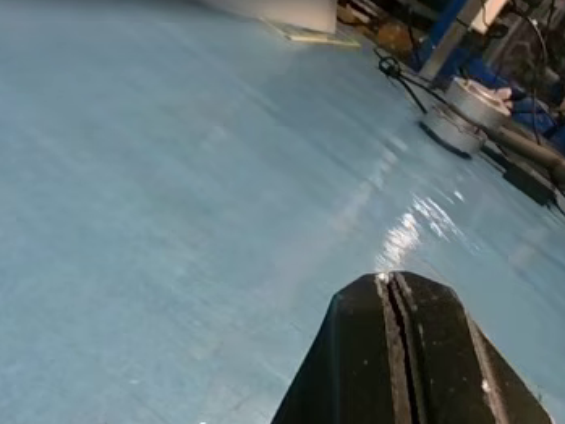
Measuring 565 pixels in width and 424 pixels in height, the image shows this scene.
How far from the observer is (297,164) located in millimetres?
495

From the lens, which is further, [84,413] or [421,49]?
[421,49]

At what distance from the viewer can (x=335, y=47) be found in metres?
0.951

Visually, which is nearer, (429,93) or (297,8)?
(297,8)

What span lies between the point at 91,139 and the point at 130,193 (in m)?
0.045

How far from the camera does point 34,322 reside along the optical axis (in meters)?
0.232

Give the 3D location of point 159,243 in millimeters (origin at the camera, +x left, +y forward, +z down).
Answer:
(58, 313, 15)

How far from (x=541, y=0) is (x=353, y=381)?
120.6 cm

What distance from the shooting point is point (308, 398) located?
72mm

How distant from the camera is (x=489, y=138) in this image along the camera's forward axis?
89.6cm

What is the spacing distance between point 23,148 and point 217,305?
0.123 meters

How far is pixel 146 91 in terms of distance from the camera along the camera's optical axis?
1.485 ft

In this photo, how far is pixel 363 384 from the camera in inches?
2.69

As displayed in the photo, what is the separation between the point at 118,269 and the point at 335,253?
0.164 meters

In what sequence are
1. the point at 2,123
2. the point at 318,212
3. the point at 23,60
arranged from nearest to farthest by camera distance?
1. the point at 2,123
2. the point at 23,60
3. the point at 318,212

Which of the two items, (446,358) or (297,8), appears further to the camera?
(297,8)

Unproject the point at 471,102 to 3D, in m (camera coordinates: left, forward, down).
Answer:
(-0.245, 0.810, -0.141)

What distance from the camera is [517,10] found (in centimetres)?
112.0

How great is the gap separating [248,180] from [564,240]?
535 millimetres

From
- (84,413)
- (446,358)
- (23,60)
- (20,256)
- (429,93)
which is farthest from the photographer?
(429,93)

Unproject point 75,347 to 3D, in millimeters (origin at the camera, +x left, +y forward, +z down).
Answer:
(73, 233, 48)

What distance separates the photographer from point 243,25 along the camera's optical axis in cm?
78.6

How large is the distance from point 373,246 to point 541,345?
15.3 centimetres
